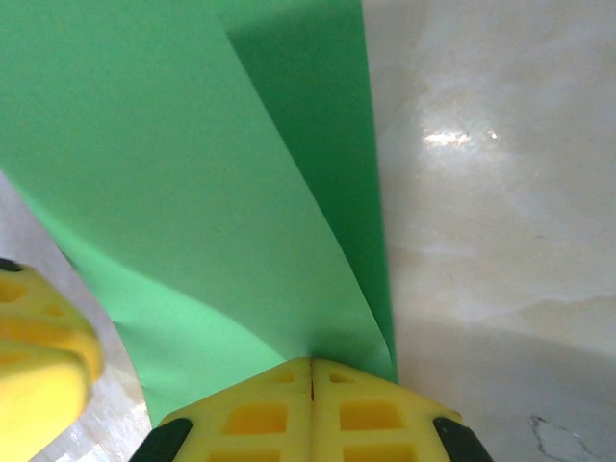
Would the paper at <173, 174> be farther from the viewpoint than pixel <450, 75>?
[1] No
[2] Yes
[2] Yes
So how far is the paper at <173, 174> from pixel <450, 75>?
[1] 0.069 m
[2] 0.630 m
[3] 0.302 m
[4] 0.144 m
[1] 0.069 m
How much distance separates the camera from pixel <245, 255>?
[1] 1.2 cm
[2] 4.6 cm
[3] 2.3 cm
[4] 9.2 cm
[4] 9.2 cm
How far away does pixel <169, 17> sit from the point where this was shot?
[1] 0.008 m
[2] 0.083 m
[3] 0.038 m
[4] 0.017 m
[2] 0.083 m
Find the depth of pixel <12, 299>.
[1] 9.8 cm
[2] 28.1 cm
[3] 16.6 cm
[1] 9.8 cm
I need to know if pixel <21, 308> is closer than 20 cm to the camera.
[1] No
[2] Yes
[2] Yes
